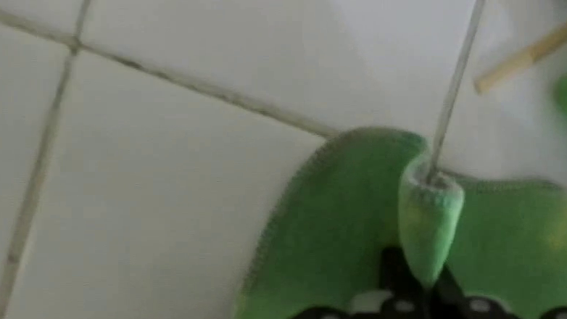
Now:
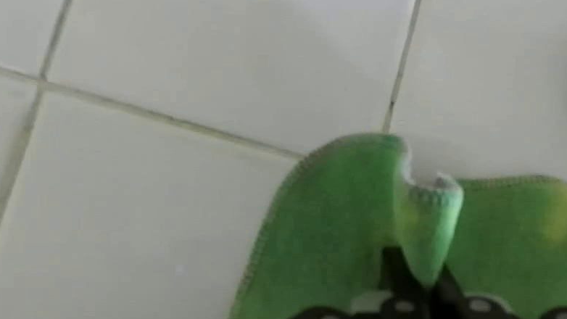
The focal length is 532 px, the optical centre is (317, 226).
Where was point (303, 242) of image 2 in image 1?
moved
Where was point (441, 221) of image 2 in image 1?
moved
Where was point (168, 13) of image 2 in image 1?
out of view
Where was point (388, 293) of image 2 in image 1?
on the gripper
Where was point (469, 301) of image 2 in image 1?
on the gripper
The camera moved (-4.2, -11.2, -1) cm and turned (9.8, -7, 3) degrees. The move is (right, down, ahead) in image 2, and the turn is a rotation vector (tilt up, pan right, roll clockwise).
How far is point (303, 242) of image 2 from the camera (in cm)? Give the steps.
Match in image 1: it moved, so can't triangulate
Estimated depth ≈ 16.3 cm
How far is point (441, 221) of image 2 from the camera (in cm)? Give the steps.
Match in image 1: it moved, so can't triangulate
Estimated depth ≈ 14.5 cm
